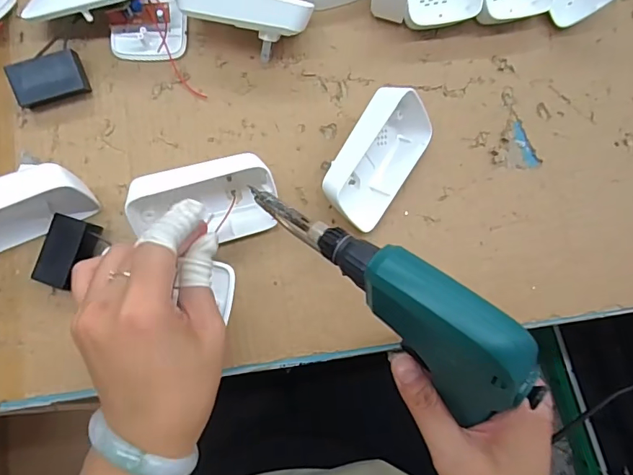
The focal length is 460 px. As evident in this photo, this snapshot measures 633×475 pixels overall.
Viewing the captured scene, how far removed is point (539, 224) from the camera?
0.36m

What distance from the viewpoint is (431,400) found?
26.4 cm

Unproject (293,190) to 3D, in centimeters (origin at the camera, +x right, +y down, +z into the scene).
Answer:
(-1.7, -3.6, 35.1)

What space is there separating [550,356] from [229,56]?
3.165 ft

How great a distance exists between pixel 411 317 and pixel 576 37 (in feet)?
0.99

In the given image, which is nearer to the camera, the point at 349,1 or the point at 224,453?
the point at 349,1

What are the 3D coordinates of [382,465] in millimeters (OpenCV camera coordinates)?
(54, 185, 377)

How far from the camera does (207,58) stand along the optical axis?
36.3 cm

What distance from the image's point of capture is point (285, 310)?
340 millimetres

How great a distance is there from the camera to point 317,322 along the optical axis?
0.34 m

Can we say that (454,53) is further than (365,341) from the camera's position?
Yes

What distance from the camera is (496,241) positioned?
0.35 m

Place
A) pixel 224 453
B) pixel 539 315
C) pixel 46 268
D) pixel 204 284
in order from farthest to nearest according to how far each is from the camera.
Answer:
pixel 224 453, pixel 539 315, pixel 46 268, pixel 204 284

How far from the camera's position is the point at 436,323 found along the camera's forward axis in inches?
8.60

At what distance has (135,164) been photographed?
0.35 meters

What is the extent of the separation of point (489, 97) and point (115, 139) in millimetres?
294

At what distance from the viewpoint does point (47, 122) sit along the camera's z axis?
13.74 inches

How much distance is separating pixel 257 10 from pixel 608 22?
29.0 centimetres

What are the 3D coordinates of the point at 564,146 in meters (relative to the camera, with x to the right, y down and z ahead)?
(0.196, -0.072, 0.367)

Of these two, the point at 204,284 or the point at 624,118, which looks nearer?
the point at 204,284

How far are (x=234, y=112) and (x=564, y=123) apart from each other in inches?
10.29

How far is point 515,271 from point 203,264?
23.0 cm

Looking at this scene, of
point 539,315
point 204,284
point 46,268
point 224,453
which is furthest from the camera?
point 224,453
